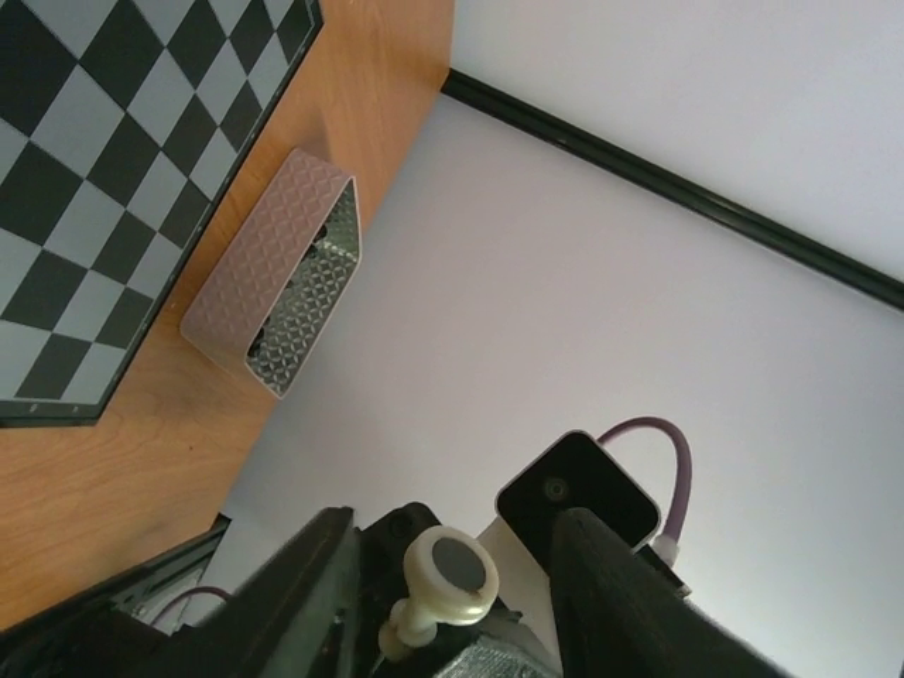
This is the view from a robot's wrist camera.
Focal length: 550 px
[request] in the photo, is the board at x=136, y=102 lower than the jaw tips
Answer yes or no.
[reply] No
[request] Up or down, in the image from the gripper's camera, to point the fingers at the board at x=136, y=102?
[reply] Up
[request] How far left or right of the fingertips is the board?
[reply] 13.2 cm left
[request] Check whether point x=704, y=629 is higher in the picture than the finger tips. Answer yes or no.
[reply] No
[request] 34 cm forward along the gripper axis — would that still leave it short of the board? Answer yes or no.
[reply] No
